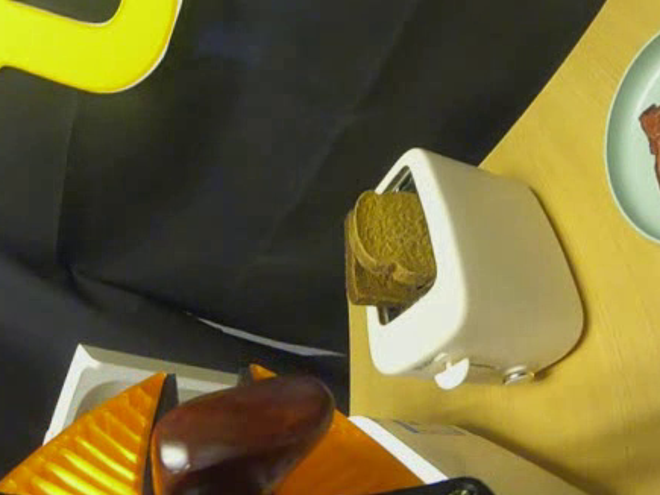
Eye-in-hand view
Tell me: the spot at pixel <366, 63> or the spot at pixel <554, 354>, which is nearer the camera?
The spot at pixel <554, 354>.

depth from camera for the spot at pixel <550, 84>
553 mm.

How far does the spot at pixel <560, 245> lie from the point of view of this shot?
490 mm.

